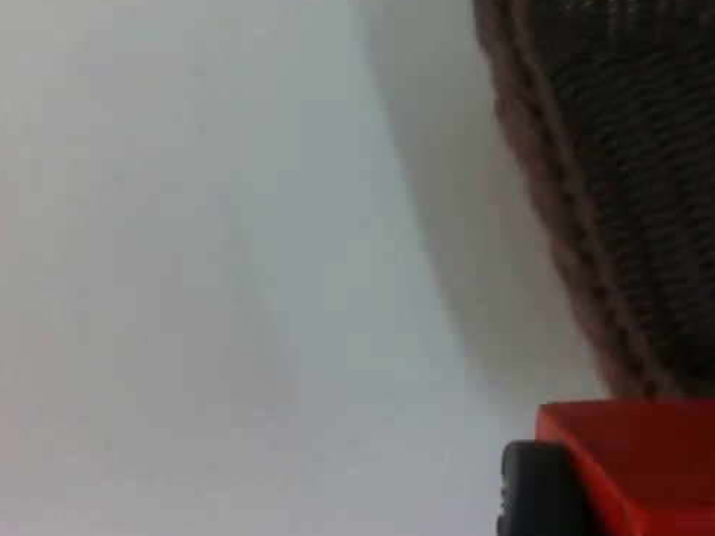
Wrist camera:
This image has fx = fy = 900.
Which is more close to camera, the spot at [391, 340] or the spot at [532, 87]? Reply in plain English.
Pretty sure it's the spot at [532, 87].

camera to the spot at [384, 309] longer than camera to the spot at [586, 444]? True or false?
True

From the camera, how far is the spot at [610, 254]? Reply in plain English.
It's 27.2 centimeters away.

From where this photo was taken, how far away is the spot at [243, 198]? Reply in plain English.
Somewhere near 33.5 centimeters.

